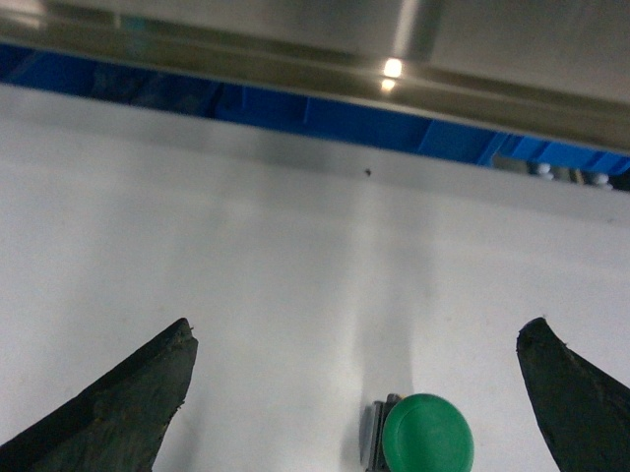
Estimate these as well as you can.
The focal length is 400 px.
Which way must you shift to be aligned with the green button near 428,435: left or right?
Right, no doubt.
From the fingertips, how far forward (along the gripper axis) is the green button near 428,435? [inches] A rough figure will do.
1 inch along the approach axis.
Vertically, in the tool's frame, how far is it from the tool tip's line to the green button near 428,435? [inches] A rough figure will do.
3 inches down in the wrist view.
